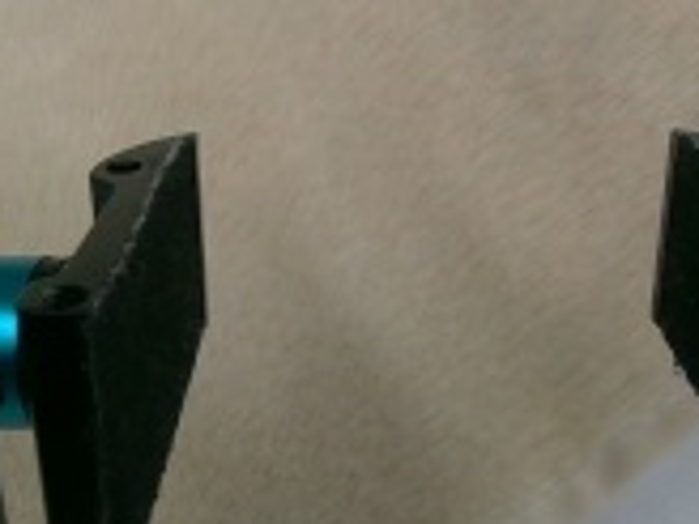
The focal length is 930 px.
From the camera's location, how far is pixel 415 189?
16.9cm

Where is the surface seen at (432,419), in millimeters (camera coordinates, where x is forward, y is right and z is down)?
(156, 14, 26)

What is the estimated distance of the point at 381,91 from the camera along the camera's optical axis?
177mm

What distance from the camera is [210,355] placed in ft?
0.511

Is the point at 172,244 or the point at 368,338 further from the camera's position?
the point at 368,338

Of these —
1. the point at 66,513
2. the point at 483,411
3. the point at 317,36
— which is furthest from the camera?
the point at 317,36

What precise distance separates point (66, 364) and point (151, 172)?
2.9cm

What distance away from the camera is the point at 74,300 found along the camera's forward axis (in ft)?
0.243

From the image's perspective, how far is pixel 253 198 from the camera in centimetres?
16.8

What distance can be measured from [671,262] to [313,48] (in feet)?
0.317

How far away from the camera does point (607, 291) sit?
0.163 m

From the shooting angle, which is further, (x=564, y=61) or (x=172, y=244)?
(x=564, y=61)

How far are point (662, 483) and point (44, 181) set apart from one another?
0.119m

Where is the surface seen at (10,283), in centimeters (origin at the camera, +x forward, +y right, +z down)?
(8.1, -3.0, 0.2)

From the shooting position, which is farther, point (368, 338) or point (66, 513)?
point (368, 338)

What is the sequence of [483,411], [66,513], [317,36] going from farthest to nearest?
[317,36]
[483,411]
[66,513]

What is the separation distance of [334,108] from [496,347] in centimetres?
5.4

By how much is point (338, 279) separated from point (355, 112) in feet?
0.111

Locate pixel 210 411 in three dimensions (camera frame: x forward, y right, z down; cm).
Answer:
(15.3, -2.3, 2.4)

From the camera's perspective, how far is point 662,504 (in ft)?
0.505

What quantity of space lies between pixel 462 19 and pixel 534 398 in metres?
0.076

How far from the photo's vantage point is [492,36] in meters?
0.181

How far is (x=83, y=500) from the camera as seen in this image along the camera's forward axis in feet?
0.240
